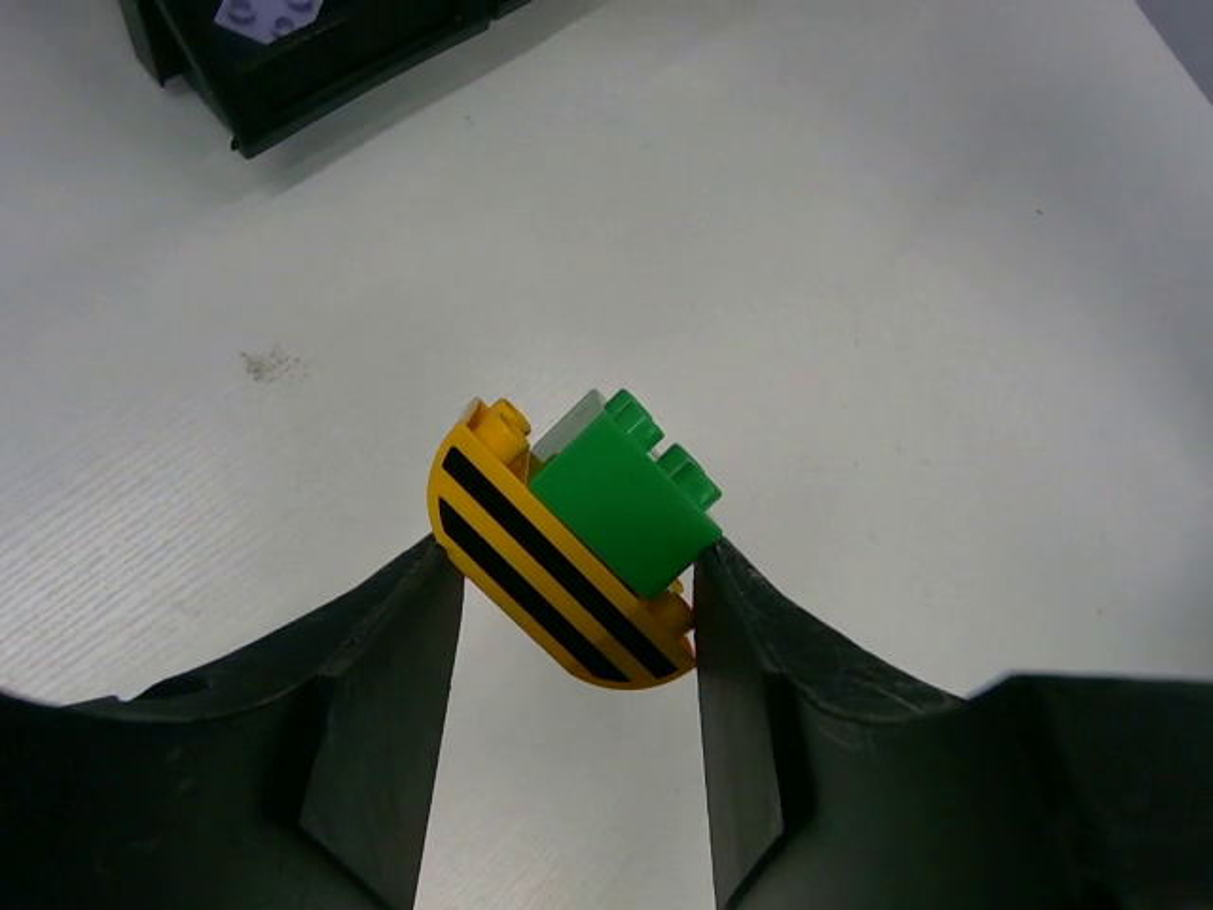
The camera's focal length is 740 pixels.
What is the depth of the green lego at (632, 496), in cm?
13.3
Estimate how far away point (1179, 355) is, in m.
0.452
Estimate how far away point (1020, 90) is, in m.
0.454
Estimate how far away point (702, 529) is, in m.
0.131
